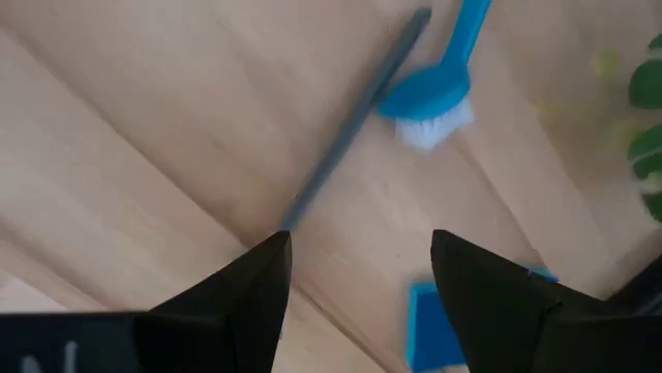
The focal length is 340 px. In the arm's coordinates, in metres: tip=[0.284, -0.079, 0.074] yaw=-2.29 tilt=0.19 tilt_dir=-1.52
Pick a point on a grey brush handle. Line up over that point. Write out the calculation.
Grey brush handle: pixel (352, 123)
Spot straight below the gripper: (330, 188)
Offset right in the picture ≈ 0.011 m
Offset up in the picture ≈ 0.038 m
Picture right, in the arm's axes = (cos(yaw), sin(yaw)) = (cos(-2.29), sin(-2.29)) = (-0.659, -0.752)
Picture up, in the arm's axes = (-sin(yaw), cos(yaw)) = (0.752, -0.659)
Move = offset right × picture right + offset up × picture up = 0.011 × (-0.659, -0.752) + 0.038 × (0.752, -0.659) = (0.021, -0.033) m
Goal = tip + move = (0.284, -0.079) + (0.021, -0.033) = (0.305, -0.112) m
Distance to move = √(0.021² + (-0.033)²) = 0.039 m
Lined up to begin with (within 0.02 m)? 0.039 ≥ 0.02, so no
